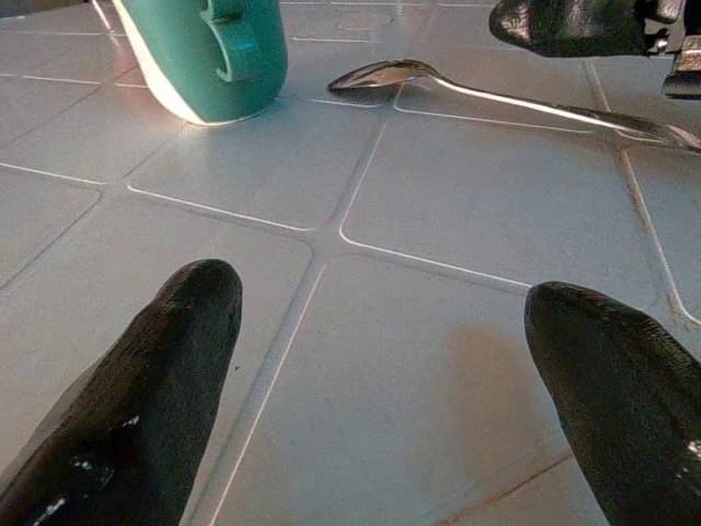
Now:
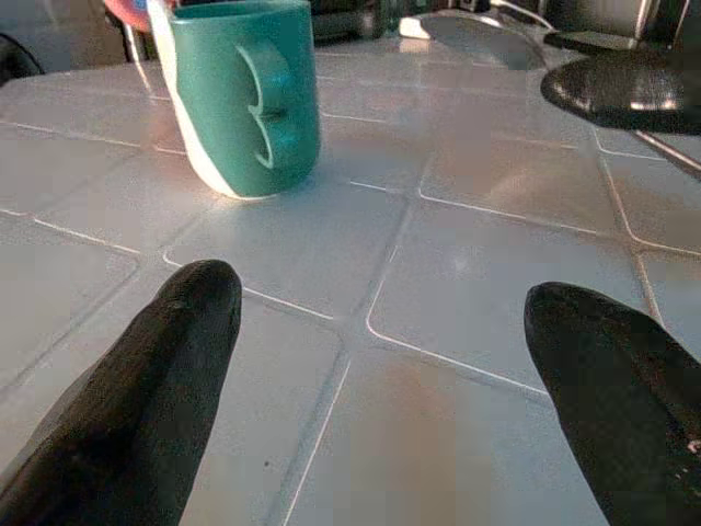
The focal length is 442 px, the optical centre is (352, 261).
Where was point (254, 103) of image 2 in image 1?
[205, 7]
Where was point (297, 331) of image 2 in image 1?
[267, 244]
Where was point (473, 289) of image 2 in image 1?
[450, 193]
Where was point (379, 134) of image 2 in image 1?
[353, 53]
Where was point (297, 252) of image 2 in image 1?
[266, 171]
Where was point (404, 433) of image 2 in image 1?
[378, 331]
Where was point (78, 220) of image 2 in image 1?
[36, 158]
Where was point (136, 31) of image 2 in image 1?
out of view
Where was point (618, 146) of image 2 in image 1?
hidden
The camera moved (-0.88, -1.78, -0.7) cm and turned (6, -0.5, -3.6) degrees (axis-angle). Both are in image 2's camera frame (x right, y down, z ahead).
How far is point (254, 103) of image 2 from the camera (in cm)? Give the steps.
Same point in image 1: (205, 7)
Lens distortion: small
With the camera's turn undone = (205, 7) rotated by (-6, 0.5, 3.6) degrees = (231, 58)
Shift in y = 58 − 103 = -45 px
Pixels from centre = 58 − 261 = -203 px
Depth = (focal length × move down − pixels from centre × move ahead) ÷ shift = (442 × (-1.78) − (-203) × (-0.7)) ÷ (-45) = (-786.76 − 142.1) ÷ (-45) = -928.86 ÷ (-45) = 20.6 cm
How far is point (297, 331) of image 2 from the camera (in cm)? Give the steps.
Same point in image 1: (267, 244)
Lens distortion: small
With the camera's turn undone = (267, 244) rotated by (-6, 0.5, 3.6) degrees = (271, 285)
Shift in y = 285 − 331 = -46 px
Pixels from centre = 285 − 261 = 24 px
Depth = (focal length × move down − pixels from centre × move ahead) ÷ shift = (442 × (-1.78) − 24 × (-0.7)) ÷ (-46) = (-786.76 − (-16.8)) ÷ (-46) = -769.96 ÷ (-46) = 16.7 cm
